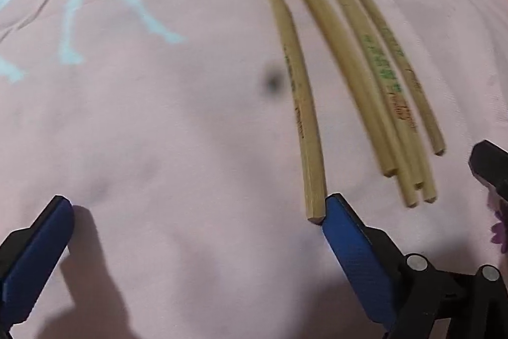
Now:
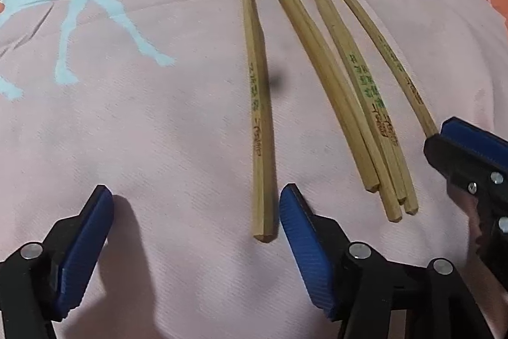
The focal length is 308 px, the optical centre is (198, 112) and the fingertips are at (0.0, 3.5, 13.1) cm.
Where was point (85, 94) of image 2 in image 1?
[91, 74]
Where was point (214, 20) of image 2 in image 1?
out of view
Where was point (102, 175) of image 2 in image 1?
[107, 158]
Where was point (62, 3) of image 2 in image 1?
out of view
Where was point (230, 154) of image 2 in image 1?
[242, 133]
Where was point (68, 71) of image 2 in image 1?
[73, 51]
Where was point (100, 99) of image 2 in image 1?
[106, 78]
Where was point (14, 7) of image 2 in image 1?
out of view
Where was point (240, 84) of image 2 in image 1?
[252, 61]
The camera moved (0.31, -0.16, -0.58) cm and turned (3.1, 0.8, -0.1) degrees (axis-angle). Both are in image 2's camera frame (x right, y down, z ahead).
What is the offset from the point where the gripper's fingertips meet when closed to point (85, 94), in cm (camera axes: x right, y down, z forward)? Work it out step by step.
In image 1: (91, 74)
Lens distortion: small
With the camera's turn undone = (91, 74) rotated by (-3.1, -0.8, 0.1) degrees = (87, 90)
Disparity in y = 90 − 94 = -4 px, too small to triangulate
Estimated depth ≈ 14.7 cm
Right of the camera ≈ -5.6 cm
Down from the camera ≈ -0.9 cm
From the fingertips = (right, down, depth) − fingertips = (-5.6, -0.9, 14.7) − (0.0, 3.5, 13.1) = (-5.6, -4.4, 1.6) cm
Between the fingers? no
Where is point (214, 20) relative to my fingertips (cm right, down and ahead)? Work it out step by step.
In image 1: out of view, so can't triangulate
Estimated depth ≈ 17.1 cm
Right of the camera ≈ 0.9 cm
Down from the camera ≈ -5.3 cm
From the fingertips = (right, down, depth) − fingertips = (0.9, -5.3, 17.1) − (0.0, 3.5, 13.1) = (0.9, -8.8, 4.0) cm
Between the fingers? no
